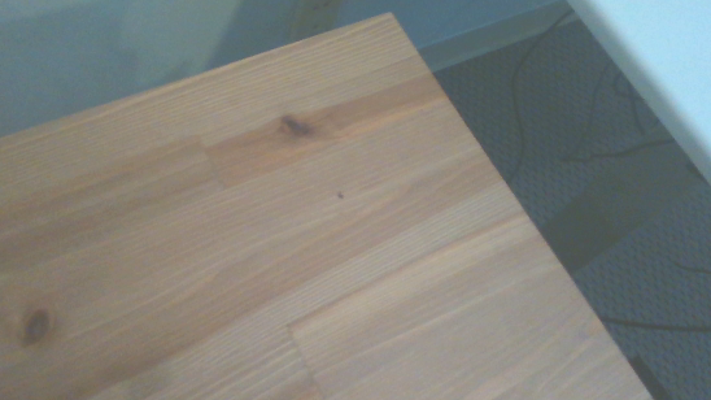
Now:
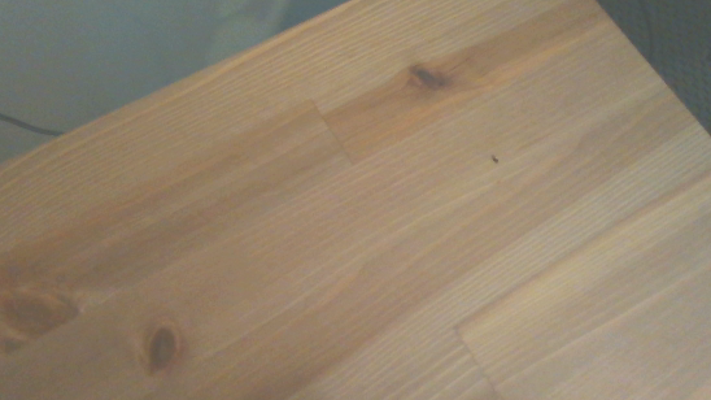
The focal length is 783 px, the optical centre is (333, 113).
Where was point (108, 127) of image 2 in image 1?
[16, 143]
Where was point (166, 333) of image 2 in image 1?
[43, 314]
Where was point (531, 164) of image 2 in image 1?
[368, 202]
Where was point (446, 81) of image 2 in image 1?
[310, 130]
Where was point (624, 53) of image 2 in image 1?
[452, 123]
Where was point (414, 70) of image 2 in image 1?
[285, 120]
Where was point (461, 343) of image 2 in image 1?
[293, 338]
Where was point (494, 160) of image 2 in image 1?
[340, 196]
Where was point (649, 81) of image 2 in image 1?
[469, 146]
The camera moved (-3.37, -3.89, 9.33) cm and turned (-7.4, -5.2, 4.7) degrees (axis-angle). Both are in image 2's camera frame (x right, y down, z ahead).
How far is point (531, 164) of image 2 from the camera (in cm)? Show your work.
In image 1: (368, 202)
Lens distortion: small
Without the rotation = (368, 202) rotated by (7.4, 5.2, -4.7) degrees = (442, 95)
Shift in x = 442 - 531 = -89 px
Pixels from centre = 442 - 333 = 109 px
Depth = (focal length * move right - pixels from centre * move ahead) / shift = (783 * (-3.37) - 109 * 9.33) / (-89) = (-2638.71 - 1016.97) / (-89) = -3655.68 / (-89) = 41.1 cm
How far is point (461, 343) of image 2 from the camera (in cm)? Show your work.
In image 1: (293, 338)
Lens distortion: small
Without the rotation = (293, 338) rotated by (7.4, 5.2, -4.7) degrees = (378, 232)
Shift in y = 232 - 343 = -111 px
Pixels from centre = 232 - 113 = 119 px
Depth = (focal length * move down - pixels from centre * move ahead) / shift = (783 * (-3.89) - 119 * 9.33) / (-111) = (-3045.87 - 1110.27) / (-111) = -4156.14 / (-111) = 37.4 cm
